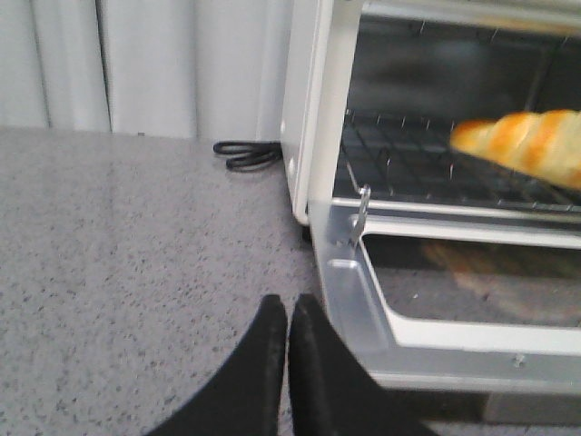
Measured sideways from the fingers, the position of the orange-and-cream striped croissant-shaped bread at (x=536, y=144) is 173 mm to the right.
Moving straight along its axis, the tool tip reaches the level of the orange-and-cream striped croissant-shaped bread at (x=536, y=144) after 207 mm.
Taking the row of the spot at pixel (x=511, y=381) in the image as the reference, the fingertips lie above it.
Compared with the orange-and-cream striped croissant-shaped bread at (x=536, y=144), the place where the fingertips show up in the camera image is lower.
